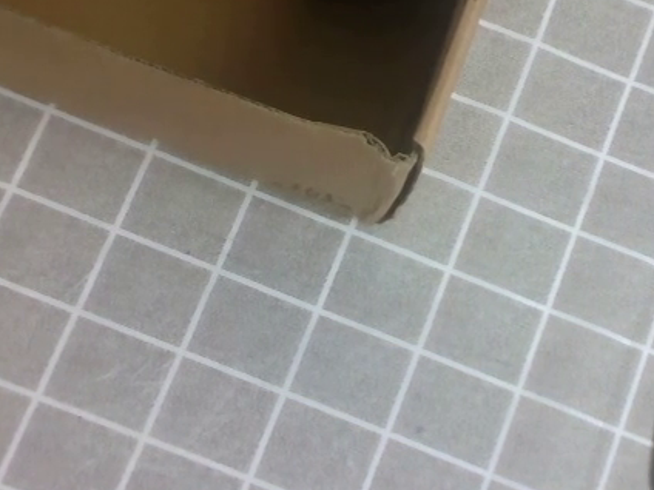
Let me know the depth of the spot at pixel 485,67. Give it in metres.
Approximately 0.435 metres

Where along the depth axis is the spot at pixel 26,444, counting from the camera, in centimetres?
Approximately 39.7 centimetres

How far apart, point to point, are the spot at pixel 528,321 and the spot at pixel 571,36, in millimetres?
Approximately 139 millimetres

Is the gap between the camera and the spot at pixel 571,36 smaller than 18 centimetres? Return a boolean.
False

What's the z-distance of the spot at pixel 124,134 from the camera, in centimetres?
Approximately 42.3 centimetres

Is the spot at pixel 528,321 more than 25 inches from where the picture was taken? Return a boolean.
False

